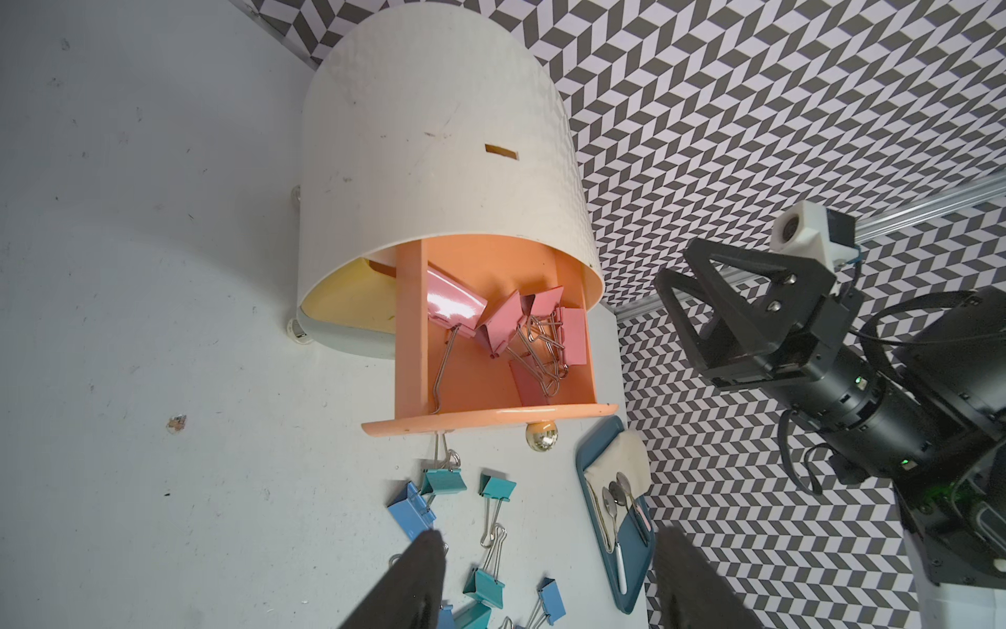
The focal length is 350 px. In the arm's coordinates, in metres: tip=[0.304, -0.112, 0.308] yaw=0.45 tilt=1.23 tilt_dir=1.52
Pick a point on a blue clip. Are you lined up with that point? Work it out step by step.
Blue clip: pixel (410, 509)
Where the gripper would land if lowered vertically: (201, 541)
Error right in the image ≈ 0.153 m
Error up in the image ≈ 0.026 m
Image right, in the arm's axes = (cos(yaw), sin(yaw)) = (cos(0.45), sin(0.45)) = (0.900, 0.435)
Image up, in the arm's axes = (-sin(yaw), cos(yaw)) = (-0.435, 0.900)
Move = error right × image right + error up × image up = 0.153 × (0.900, 0.435) + 0.026 × (-0.435, 0.900) = (0.126, 0.090) m
Goal = tip + move = (0.304, -0.112) + (0.126, 0.090) = (0.430, -0.022) m
Distance to move = √(0.126² + 0.090²) = 0.155 m
Lined up (within 0.02 m)? 0.155 ≥ 0.02, so no
